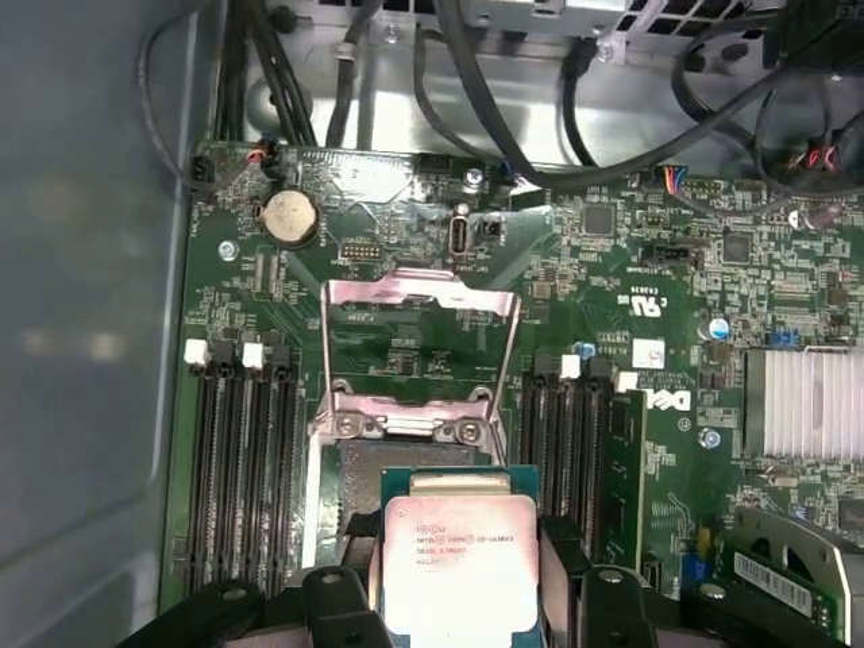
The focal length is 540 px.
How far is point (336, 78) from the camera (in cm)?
23.5
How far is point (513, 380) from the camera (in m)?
0.215
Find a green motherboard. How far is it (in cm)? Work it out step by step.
Pixel: (645, 290)
Opposite edges: (177, 379), (745, 379)
Span in the image = 745 - 177 = 568 px
Physical span ≈ 23.0 cm
Distance = focal length × physical span / span in the image = 540 × 23.0 / 568 = 21.9 cm
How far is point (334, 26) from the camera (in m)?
0.236
